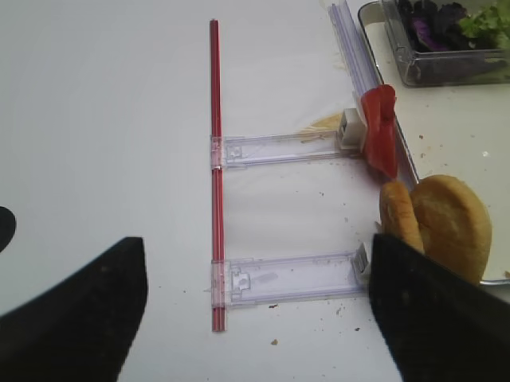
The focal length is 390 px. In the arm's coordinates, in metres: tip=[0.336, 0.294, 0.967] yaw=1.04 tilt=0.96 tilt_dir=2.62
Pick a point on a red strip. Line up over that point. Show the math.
Red strip: pixel (218, 244)
Where the gripper would land: (258, 365)
Error right in the image ≈ -0.036 m
Error up in the image ≈ 0.098 m
Image right, in the arm's axes = (cos(yaw), sin(yaw)) = (cos(1.04), sin(1.04)) = (0.506, 0.862)
Image up, in the arm's axes = (-sin(yaw), cos(yaw)) = (-0.862, 0.506)
Move = error right × image right + error up × image up = -0.036 × (0.506, 0.862) + 0.098 × (-0.862, 0.506) = (-0.103, 0.019) m
Target = tip + move = (0.336, 0.294) + (-0.103, 0.019) = (0.233, 0.313) m
Distance to move = √((-0.103)² + 0.019²) = 0.105 m
Lined up before the move (within 0.02 m)? 0.105 ≥ 0.02, so no
